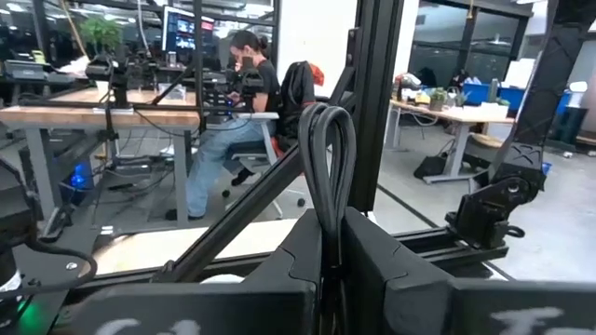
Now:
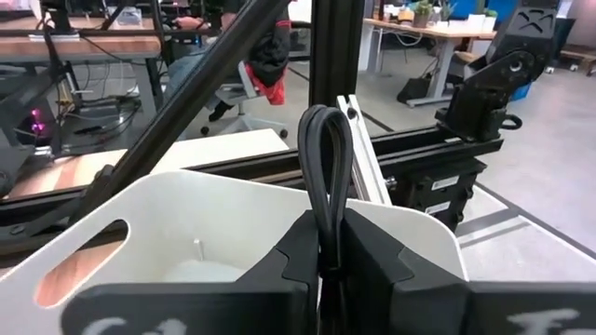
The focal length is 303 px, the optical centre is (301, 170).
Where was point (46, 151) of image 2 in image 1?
[109, 230]
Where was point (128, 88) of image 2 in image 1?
[162, 149]
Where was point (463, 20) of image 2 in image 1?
[476, 106]
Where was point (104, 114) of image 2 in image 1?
[137, 173]
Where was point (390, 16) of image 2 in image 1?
[408, 98]
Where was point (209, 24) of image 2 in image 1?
[244, 103]
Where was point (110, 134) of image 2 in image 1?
[140, 192]
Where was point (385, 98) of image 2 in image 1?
[402, 172]
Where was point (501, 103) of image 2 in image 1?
[503, 217]
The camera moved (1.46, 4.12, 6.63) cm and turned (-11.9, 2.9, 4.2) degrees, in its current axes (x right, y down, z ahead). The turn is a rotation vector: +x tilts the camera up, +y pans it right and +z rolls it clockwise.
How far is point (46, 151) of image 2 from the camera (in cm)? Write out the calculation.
Same point in image 1: (109, 230)
Lens distortion: small
Corrected for the turn = (109, 230) rotated by (11.9, -2.9, -4.2) degrees = (95, 182)
Disparity in x = 95 - 46 = 49 px
Pixels from centre = 95 - 301 = -206 px
Depth = (focal length * move right - pixels from centre * move ahead) / disparity = (303 * 1.46 - (-206) * 6.63) / 49 = (442.38 - (-1365.78)) / 49 = 1808.16 / 49 = 36.9 cm
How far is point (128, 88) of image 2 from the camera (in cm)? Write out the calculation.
Same point in image 1: (162, 149)
Lens distortion: small
Corrected for the turn = (162, 149) rotated by (11.9, -2.9, -4.2) degrees = (134, 94)
Disparity in x = 134 - 128 = 6 px, too small to triangulate
Depth by eye ~ 241.5 cm
